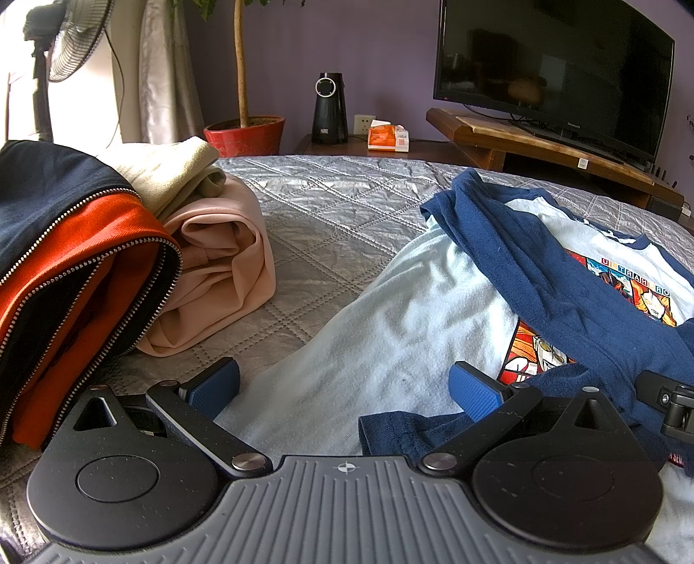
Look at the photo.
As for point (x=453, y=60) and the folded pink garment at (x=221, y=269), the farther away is point (x=453, y=60).
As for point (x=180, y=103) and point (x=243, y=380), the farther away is point (x=180, y=103).
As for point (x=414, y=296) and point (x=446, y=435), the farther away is point (x=414, y=296).
